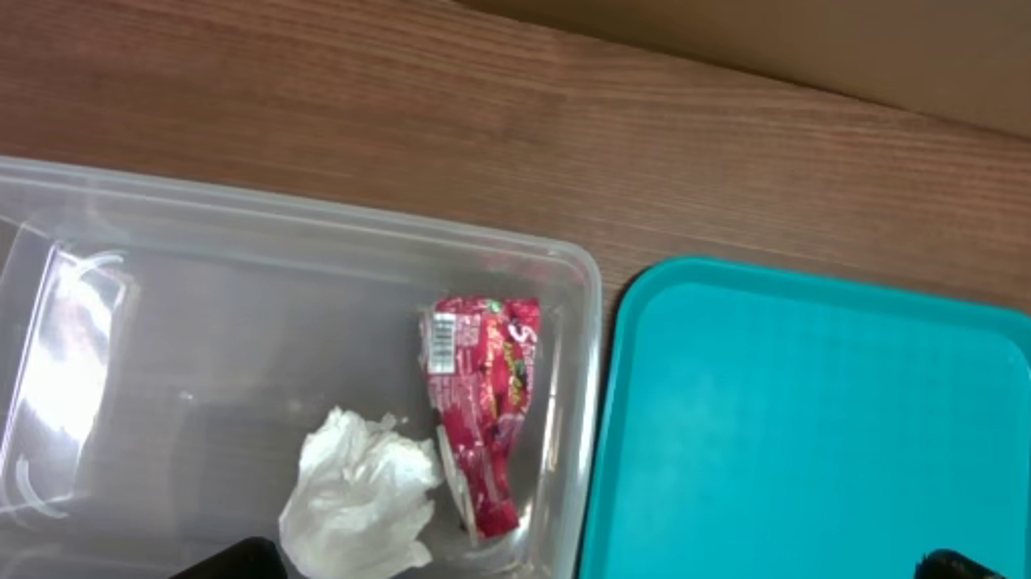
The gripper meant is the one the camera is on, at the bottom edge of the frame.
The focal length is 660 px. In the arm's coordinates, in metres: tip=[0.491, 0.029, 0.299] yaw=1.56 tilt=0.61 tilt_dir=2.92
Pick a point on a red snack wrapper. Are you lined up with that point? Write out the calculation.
Red snack wrapper: at (481, 331)
Going straight down, the gripper lands at: (523, 470)
Offset right in the picture ≈ -0.027 m
Offset up in the picture ≈ 0.079 m
Picture right, in the arm's axes = (cos(yaw), sin(yaw)) = (cos(1.56), sin(1.56)) = (0.011, 1.000)
Picture up, in the arm's axes = (-sin(yaw), cos(yaw)) = (-1.000, 0.011)
Move = offset right * picture right + offset up * picture up = -0.027 * (0.011, 1.000) + 0.079 * (-1.000, 0.011) = (-0.079, -0.026) m
Goal = tip + move = (0.491, 0.029) + (-0.079, -0.026) = (0.412, 0.003) m
Distance to move = sqrt((-0.079)^2 + (-0.026)^2) = 0.083 m
Lined up (within 0.02 m)? 0.083 >= 0.02, so no
